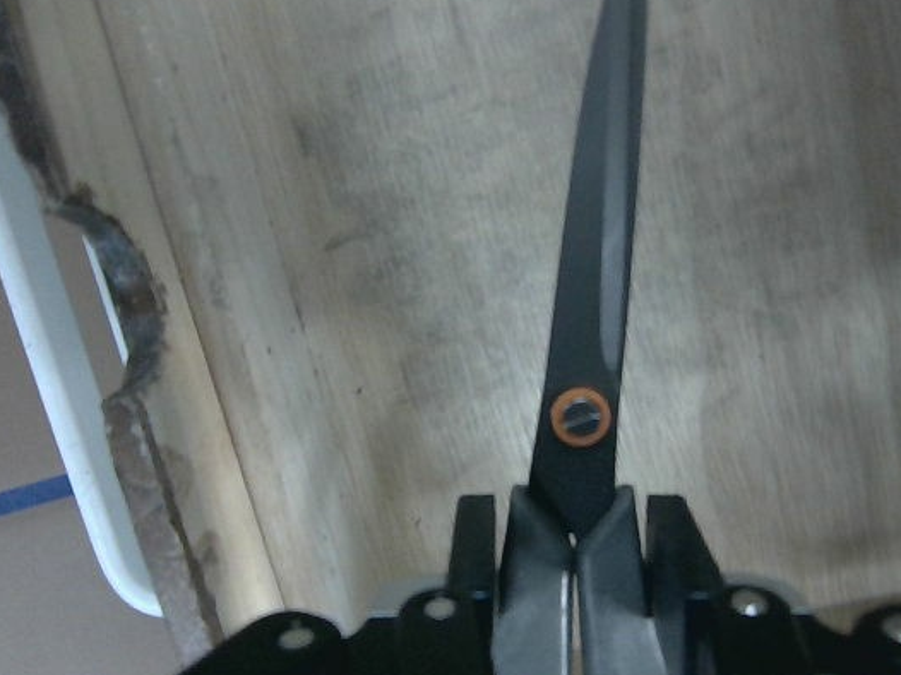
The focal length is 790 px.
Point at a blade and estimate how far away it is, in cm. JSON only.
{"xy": [569, 477], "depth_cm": 13.3}
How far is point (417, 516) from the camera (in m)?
0.229
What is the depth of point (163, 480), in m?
0.168
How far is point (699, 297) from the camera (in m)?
0.215
